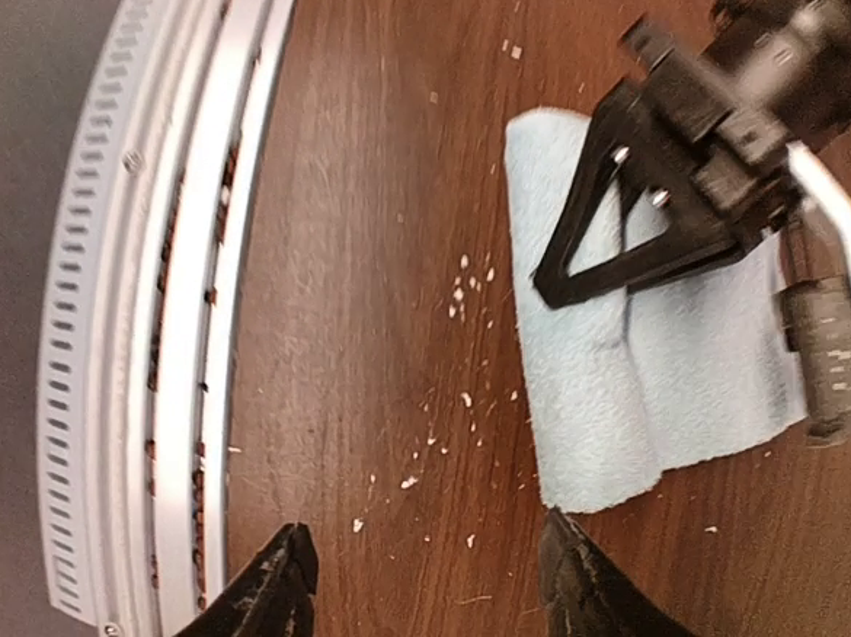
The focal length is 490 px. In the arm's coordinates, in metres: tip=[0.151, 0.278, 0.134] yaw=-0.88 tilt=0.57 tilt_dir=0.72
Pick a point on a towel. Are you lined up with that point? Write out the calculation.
Towel: at (653, 381)
Going straight down, the gripper lands at: (433, 449)
Offset right in the picture ≈ 0.098 m
Offset up in the picture ≈ 0.026 m
Picture right, in the arm's axes = (cos(yaw), sin(yaw)) = (cos(-0.88), sin(-0.88)) = (0.637, -0.771)
Picture up, in the arm's axes = (-sin(yaw), cos(yaw)) = (0.771, 0.637)
Move = offset right × picture right + offset up × picture up = 0.098 × (0.637, -0.771) + 0.026 × (0.771, 0.637) = (0.082, -0.059) m
Goal = tip + move = (0.151, 0.278) + (0.082, -0.059) = (0.233, 0.219) m
Distance to move = √(0.082² + (-0.059)²) = 0.101 m
Lined up (within 0.02 m)? 0.101 ≥ 0.02, so no
